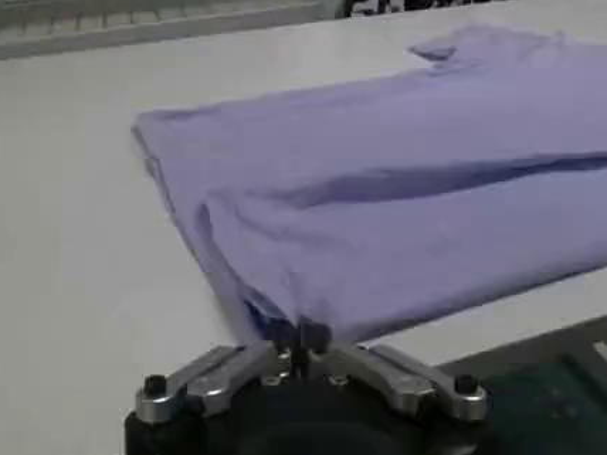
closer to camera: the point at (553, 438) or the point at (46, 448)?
point at (46, 448)
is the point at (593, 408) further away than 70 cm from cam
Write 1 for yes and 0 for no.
1
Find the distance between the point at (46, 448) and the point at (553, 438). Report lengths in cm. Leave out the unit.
109
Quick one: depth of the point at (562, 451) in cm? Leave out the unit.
100
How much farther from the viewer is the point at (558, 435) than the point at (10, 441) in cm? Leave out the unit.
81
